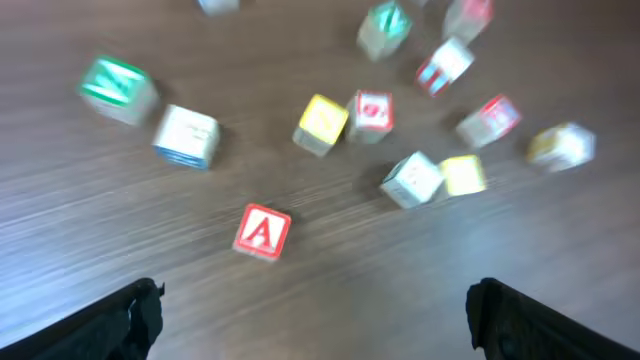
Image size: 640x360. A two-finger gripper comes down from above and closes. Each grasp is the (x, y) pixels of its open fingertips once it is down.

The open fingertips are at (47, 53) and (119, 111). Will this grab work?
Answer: No

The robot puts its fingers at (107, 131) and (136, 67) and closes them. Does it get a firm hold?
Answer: Yes

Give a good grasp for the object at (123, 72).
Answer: [[82, 74], [153, 131]]

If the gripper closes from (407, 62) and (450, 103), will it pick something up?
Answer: Yes

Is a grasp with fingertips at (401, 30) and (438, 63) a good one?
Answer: No

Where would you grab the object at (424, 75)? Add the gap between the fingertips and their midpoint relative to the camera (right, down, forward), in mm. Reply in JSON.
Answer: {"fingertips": [[421, 54], [457, 89]], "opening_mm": 56, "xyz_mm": [132, -120, 359]}

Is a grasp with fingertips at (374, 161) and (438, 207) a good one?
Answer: Yes

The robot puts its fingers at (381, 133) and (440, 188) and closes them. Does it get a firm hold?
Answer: No

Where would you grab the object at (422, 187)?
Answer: [[382, 164], [431, 204]]

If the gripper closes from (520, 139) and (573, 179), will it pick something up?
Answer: Yes

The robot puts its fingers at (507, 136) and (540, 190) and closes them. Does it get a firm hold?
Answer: No

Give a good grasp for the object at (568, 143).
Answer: [[536, 126], [565, 177]]

